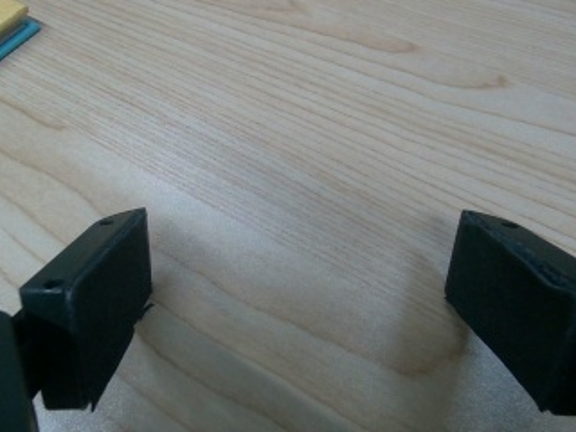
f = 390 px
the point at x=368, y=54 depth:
145 millimeters
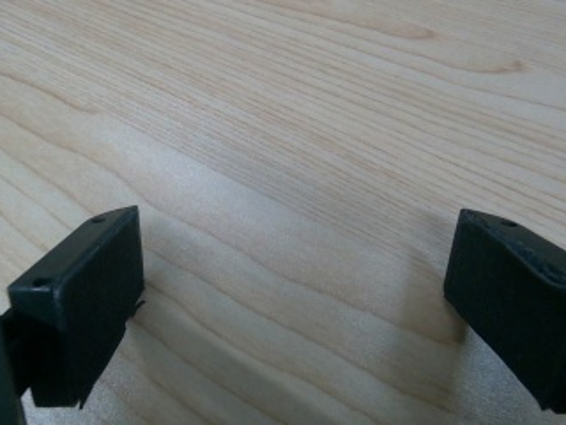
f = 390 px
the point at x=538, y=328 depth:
67 millimeters
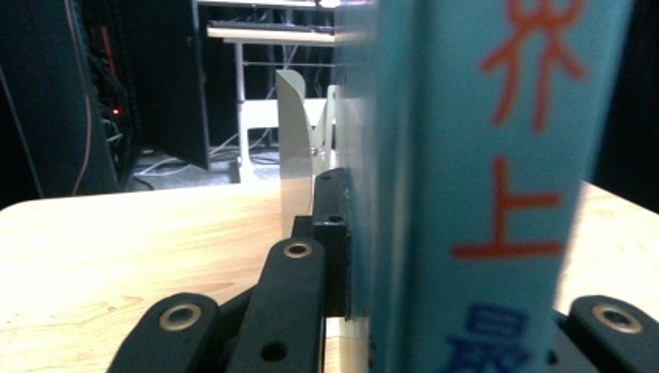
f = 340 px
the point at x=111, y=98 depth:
1639 millimeters
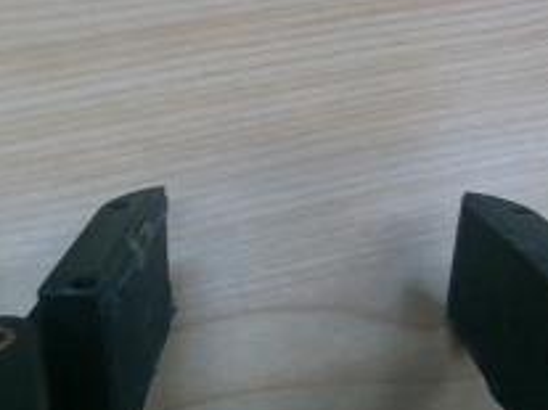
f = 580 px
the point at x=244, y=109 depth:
129 millimeters
